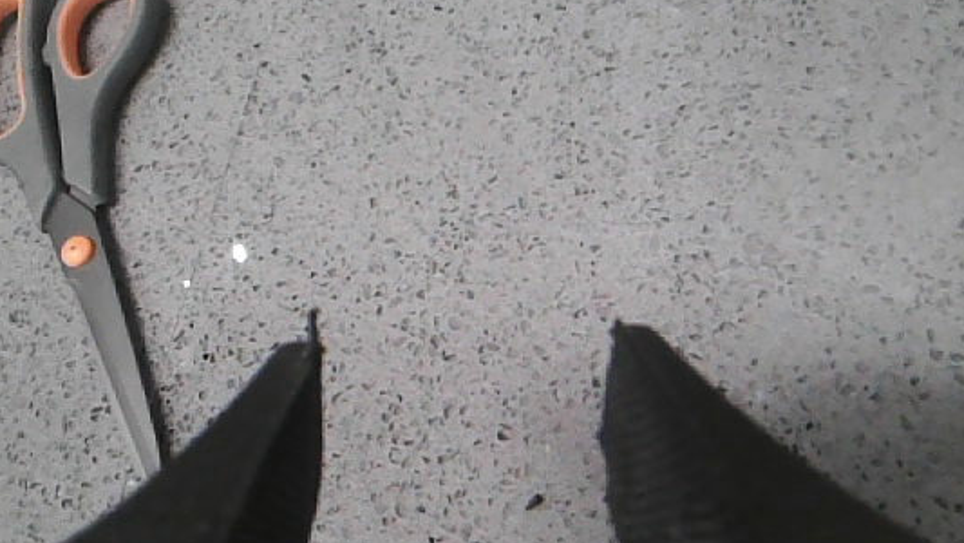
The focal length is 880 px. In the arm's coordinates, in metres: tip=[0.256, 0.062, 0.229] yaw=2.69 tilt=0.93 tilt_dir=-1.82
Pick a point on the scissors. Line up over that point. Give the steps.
Scissors: at (62, 187)
Spot straight below the gripper: (598, 527)
Offset right in the picture ≈ -0.159 m
Offset up in the picture ≈ 0.112 m
Picture right, in the arm's axes = (cos(yaw), sin(yaw)) = (cos(2.69), sin(2.69)) = (-0.900, 0.436)
Picture up, in the arm's axes = (-sin(yaw), cos(yaw)) = (-0.436, -0.900)
Move = offset right × picture right + offset up × picture up = -0.159 × (-0.900, 0.436) + 0.112 × (-0.436, -0.900) = (0.094, -0.170) m
New position = tip + move = (0.256, 0.062) + (0.094, -0.170) = (0.350, -0.108) m
Distance to move = √(0.094² + (-0.170)²) = 0.194 m
Lined up to begin with (within 0.02 m)? 0.194 ≥ 0.02, so no
